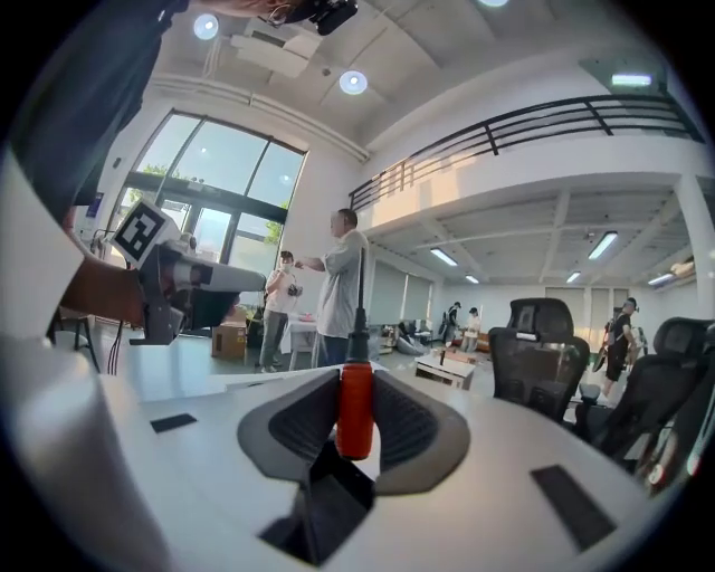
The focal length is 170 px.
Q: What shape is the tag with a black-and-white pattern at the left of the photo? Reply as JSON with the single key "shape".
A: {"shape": "square"}
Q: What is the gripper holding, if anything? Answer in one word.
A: Screwdriver
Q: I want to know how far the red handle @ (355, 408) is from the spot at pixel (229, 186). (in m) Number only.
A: 4.05
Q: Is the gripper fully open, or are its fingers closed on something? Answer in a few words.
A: Closed on an object
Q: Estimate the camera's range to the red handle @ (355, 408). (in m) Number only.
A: 0.09
